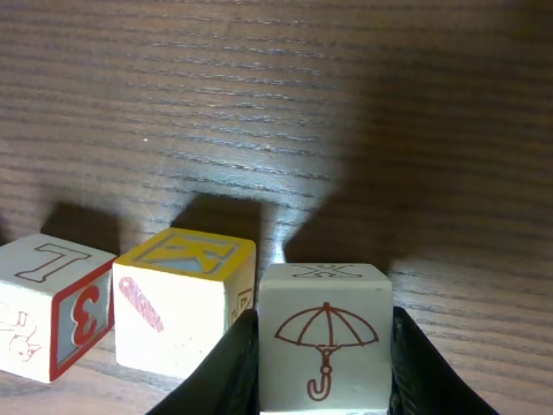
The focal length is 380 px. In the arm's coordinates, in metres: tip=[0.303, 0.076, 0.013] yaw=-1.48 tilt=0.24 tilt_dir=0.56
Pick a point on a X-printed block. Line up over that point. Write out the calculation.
X-printed block: pixel (326, 304)
Spot straight below the gripper: (318, 343)
Error right in the picture: about 0.003 m
Error up in the picture: about 0.014 m
Picture right, in the arm's axes = (cos(yaw), sin(yaw)) = (cos(-1.48), sin(-1.48)) = (0.091, -0.996)
Picture up, in the arm's axes = (-sin(yaw), cos(yaw)) = (0.996, 0.091)
Move = error right * picture right + error up * picture up = 0.003 * (0.091, -0.996) + 0.014 * (0.996, 0.091) = (0.014, -0.002) m
Goal = tip + move = (0.303, 0.076) + (0.014, -0.002) = (0.317, 0.074) m
Distance to move = sqrt(0.014^2 + (-0.002)^2) = 0.014 m
Lined up before moving (within 0.02 m)? 0.014 < 0.02, so yes
